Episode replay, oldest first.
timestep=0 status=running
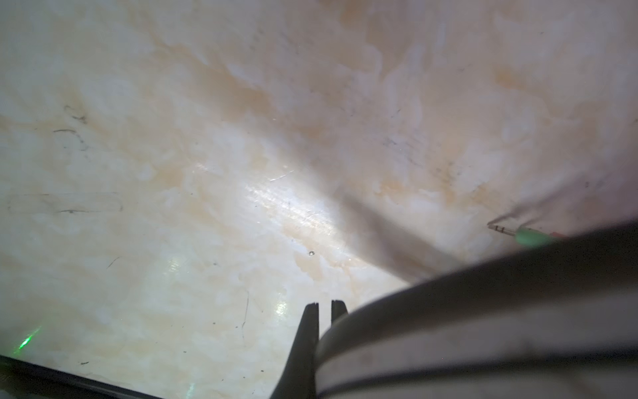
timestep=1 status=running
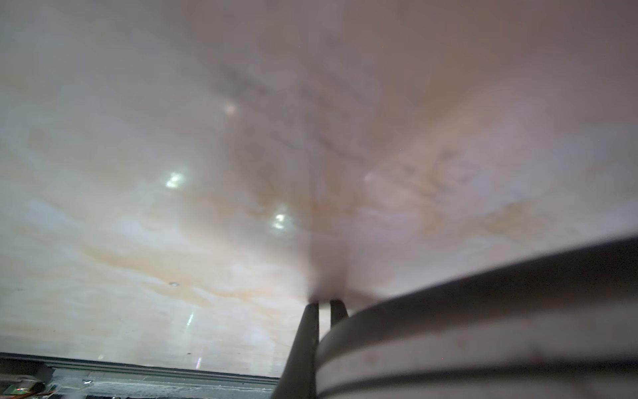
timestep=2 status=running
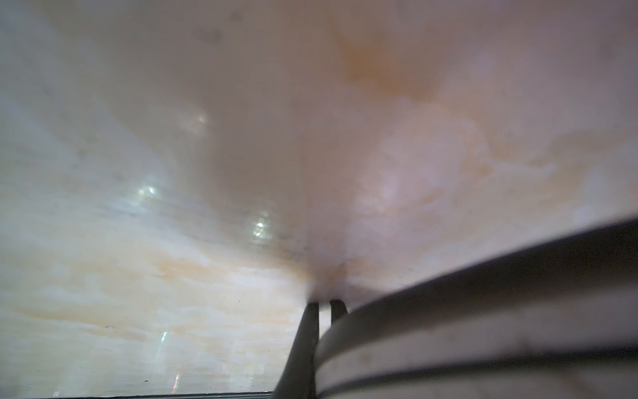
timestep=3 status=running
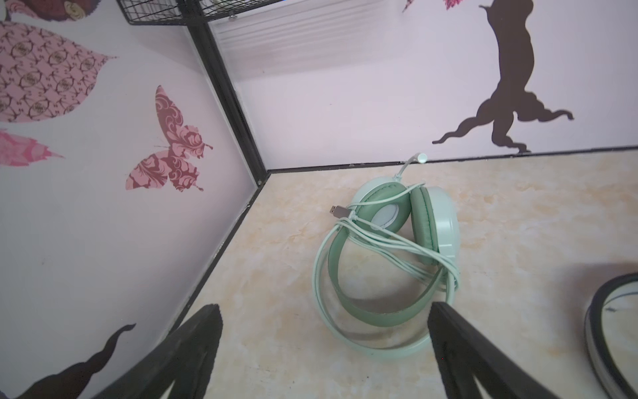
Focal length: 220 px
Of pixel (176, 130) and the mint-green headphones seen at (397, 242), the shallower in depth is the mint-green headphones seen at (397, 242).
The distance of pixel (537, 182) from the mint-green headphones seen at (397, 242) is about 324 mm.
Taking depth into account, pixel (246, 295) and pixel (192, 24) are 445 mm apart.
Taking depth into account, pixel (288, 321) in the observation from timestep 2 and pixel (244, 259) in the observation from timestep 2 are 55 mm apart.
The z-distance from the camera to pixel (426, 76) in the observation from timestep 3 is 450 mm.
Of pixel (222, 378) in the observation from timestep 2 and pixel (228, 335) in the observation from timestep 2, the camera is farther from pixel (222, 378) in the observation from timestep 2.
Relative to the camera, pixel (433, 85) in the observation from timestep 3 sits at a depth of 457 mm.
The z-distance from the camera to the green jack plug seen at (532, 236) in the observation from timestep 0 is 143 mm.
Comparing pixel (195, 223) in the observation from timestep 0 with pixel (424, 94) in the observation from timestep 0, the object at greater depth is pixel (195, 223) in the observation from timestep 0.
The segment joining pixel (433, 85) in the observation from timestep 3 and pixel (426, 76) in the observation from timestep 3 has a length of 23 mm.
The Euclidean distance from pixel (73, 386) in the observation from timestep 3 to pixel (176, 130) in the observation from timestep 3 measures 359 mm.
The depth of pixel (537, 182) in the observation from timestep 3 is 395 mm.
